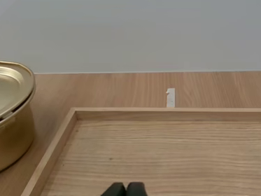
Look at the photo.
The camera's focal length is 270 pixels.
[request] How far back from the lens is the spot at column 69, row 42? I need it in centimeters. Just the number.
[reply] 47.9
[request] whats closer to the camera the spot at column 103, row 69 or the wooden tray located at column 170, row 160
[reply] wooden tray located at column 170, row 160
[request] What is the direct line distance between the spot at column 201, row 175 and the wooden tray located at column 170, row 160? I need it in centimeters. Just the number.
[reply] 3.8
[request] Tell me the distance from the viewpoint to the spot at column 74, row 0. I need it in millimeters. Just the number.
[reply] 440
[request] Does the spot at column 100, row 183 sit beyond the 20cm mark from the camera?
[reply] Yes.
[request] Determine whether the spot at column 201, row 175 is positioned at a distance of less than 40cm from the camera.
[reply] Yes.
